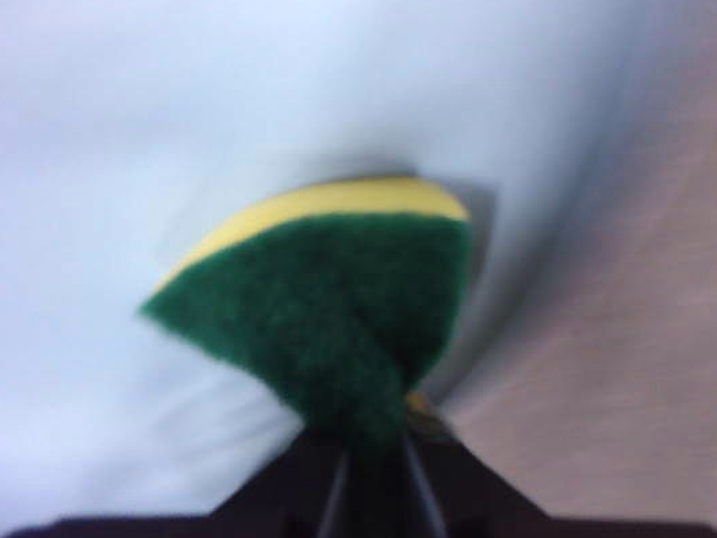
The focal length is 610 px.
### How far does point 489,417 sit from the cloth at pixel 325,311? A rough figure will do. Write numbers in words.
one hundred forty-eight millimetres

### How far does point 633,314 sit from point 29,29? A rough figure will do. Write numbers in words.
two hundred fifty-one millimetres

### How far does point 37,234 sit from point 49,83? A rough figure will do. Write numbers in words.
forty-four millimetres

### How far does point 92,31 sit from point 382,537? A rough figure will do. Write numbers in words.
one hundred fifty-three millimetres

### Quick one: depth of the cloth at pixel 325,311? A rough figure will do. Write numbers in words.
one hundred thirty-four millimetres

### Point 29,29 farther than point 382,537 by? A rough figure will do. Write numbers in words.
sixty-two millimetres

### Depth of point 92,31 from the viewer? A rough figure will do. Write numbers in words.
one hundred seventy-four millimetres

